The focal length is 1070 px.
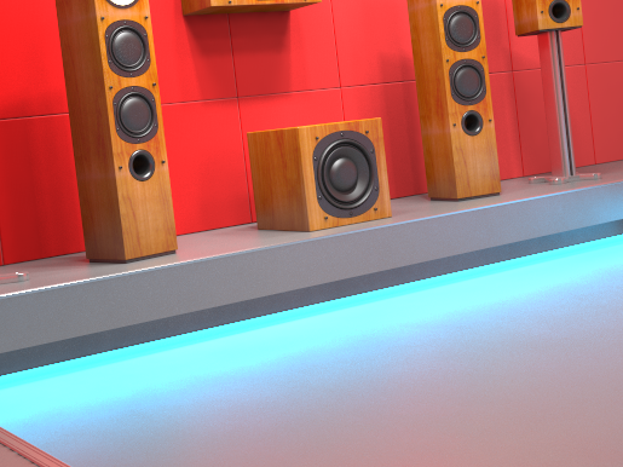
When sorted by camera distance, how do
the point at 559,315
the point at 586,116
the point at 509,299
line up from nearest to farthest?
the point at 559,315
the point at 509,299
the point at 586,116

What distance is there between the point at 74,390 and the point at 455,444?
3.91ft

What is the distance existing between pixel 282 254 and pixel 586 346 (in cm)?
108

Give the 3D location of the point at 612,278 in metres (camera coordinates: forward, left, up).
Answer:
(3.55, -0.99, -0.15)

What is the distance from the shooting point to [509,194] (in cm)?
425

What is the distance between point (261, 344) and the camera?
3137 mm

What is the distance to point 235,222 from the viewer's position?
4204 millimetres

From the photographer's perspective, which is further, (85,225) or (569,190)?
(569,190)

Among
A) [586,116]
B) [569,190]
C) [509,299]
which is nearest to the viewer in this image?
[509,299]

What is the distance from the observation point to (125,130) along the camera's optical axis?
334cm

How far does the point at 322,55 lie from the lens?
4.42 meters

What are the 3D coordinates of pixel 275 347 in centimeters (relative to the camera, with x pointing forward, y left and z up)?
(307, 10, -32)

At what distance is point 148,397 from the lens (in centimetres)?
265

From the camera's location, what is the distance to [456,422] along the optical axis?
7.08 feet

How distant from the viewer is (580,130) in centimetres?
527

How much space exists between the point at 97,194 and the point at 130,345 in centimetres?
49

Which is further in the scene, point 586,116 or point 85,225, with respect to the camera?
point 586,116

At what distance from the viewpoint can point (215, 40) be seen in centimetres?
413

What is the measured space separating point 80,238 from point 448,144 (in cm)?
145

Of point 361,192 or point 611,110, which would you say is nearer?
point 361,192

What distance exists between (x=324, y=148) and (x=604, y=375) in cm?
156

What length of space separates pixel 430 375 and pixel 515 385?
24 centimetres

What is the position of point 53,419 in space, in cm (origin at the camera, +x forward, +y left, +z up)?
(255, 60, -43)
